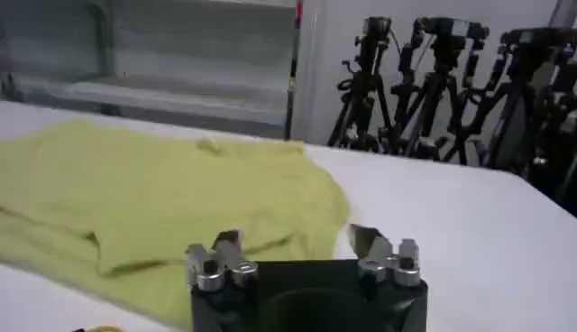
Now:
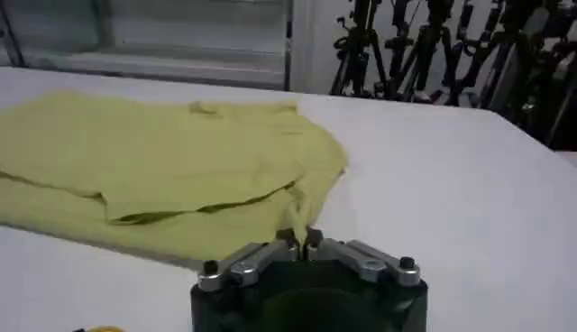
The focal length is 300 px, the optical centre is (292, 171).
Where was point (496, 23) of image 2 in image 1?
[501, 74]
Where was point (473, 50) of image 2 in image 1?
[479, 99]
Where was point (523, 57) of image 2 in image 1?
[530, 109]
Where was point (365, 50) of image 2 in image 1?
[370, 94]
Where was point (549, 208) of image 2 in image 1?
out of view
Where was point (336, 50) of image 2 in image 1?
[340, 93]
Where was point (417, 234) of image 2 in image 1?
out of view
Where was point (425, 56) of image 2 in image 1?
[430, 103]
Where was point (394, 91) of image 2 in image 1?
[398, 136]
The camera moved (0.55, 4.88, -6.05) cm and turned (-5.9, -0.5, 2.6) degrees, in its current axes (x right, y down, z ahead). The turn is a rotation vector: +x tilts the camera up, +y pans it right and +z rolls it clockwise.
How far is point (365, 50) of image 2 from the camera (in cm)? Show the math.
Match in image 1: (370, 94)
Lens distortion: small
Corrected for the turn = (370, 94) rotated by (5.9, 0.5, -2.6) degrees = (371, 56)
Shift in x = 371 - 365 = 6 px, too small to triangulate
Depth by eye ~ 101.4 cm
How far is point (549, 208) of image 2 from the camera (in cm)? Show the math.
Match in image 1: out of view, so can't triangulate
Depth by eye ~ 30.3 cm
